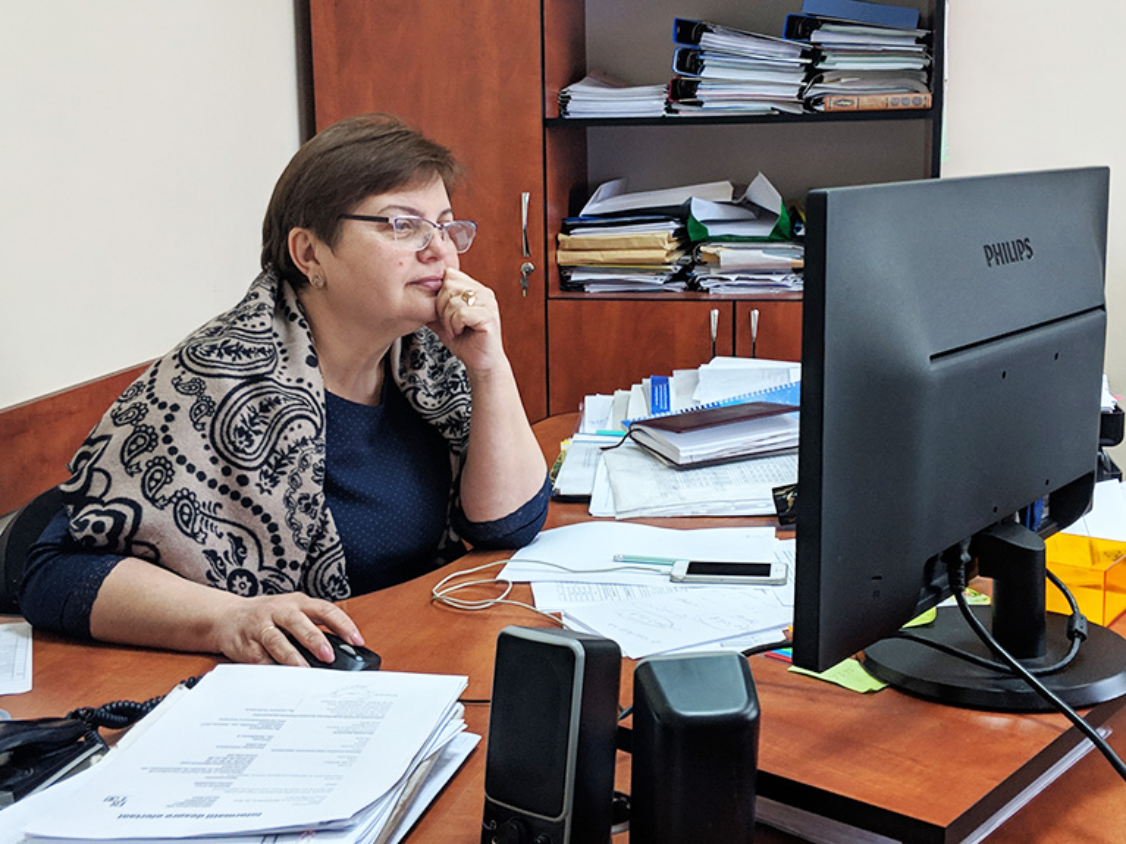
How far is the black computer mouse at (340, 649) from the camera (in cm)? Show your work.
Opposite edges: (294, 647), (380, 657)
Real size across the view ≈ 8.8 cm
Size in pixels = sqrt((380 - 294)^2 + (657 - 647)^2) = 87 px
Focal length ≈ 1170 px
Depth = focal length * real size / size in pixels = 1170 * 8.8 / 87 = 118.3 cm
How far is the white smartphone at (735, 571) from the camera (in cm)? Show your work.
Opposite edges: (670, 571), (787, 574)
Real size across the view ≈ 14.1 cm
Size in pixels = sqrt((787 - 670)^2 + (574 - 571)^2) = 117 px
Depth = focal length * real size / size in pixels = 1170 * 14.1 / 117 = 141.0 cm
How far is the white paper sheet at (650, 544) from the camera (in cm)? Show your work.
Opposite edges: (516, 552), (776, 551)
Real size across the view ≈ 33.7 cm
Size in pixels = sqrt((776 - 516)^2 + (552 - 551)^2) = 260 px
Depth = focal length * real size / size in pixels = 1170 * 33.7 / 260 = 151.7 cm
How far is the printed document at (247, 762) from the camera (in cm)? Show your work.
Opposite edges: (29, 834), (465, 679)
Real size across the view ≈ 37.2 cm
Size in pixels = sqrt((465 - 29)^2 + (834 - 679)^2) = 463 px
Depth = focal length * real size / size in pixels = 1170 * 37.2 / 463 = 94.0 cm
